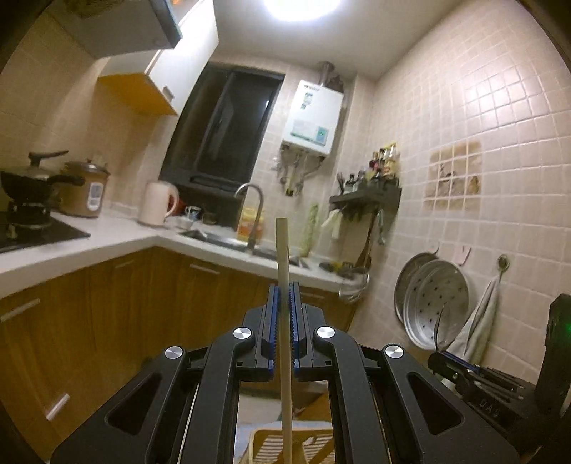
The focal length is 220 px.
Need the closer of the point at 340,409 and the point at 397,227 to the camera.
a. the point at 397,227 b. the point at 340,409
b
How far does the point at 312,62 sit from the point at 328,230?
a. 91 inches b. 239 inches c. 148 inches d. 57 inches
d
Of the two, the point at 328,230 and the point at 399,337, which one is farther back?
a. the point at 399,337 b. the point at 328,230
b
How far is the point at 188,227 from me, looking through this camera?
a. 50 inches b. 13 inches c. 26 inches d. 7 inches
a
How far apart are the point at 399,337 and the point at 188,227 in real space, point to point?
a. 9 inches b. 28 inches c. 16 inches d. 49 inches
d
What's the distance between the point at 298,105 and the point at 340,409?
a. 32 inches b. 64 inches c. 16 inches d. 129 inches
b
